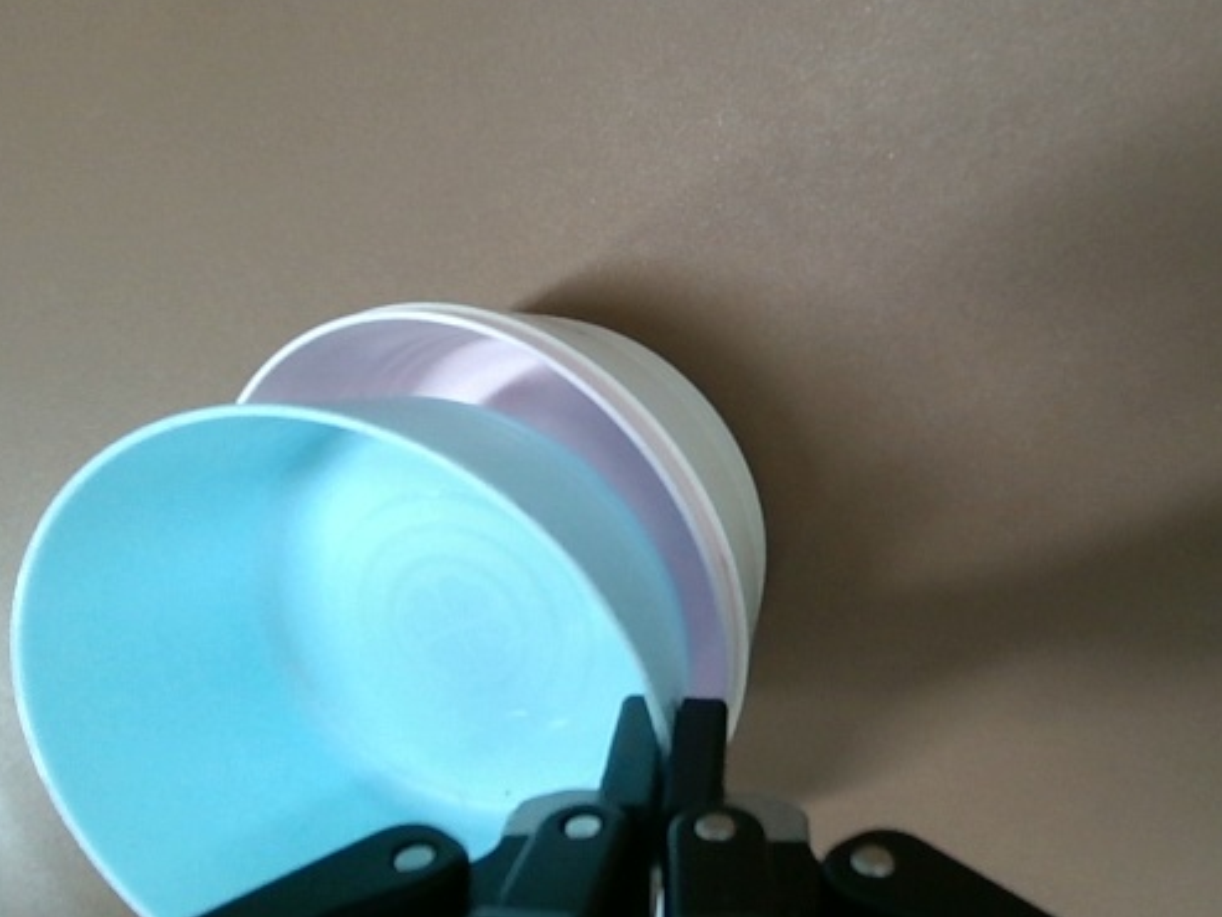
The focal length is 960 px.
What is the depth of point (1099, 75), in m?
0.173
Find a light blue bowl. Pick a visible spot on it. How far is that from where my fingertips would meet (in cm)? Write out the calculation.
Where the fingertips would meet: at (679, 757), depth ≈ 16.4 cm
Light blue bowl: at (308, 628), depth ≈ 19.8 cm
Forward = object depth − fingertip depth = 19.8 − 16.4 = 3.4 cm
Right of the fingertips ≈ -7.9 cm
Down from the fingertips ≈ -1.4 cm
Distance = √(forward² + right² + down²) = √(3.4² + (-7.9)² + (-1.4)²) = 8.7 cm
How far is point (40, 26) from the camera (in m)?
0.257
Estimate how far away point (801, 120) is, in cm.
19.3
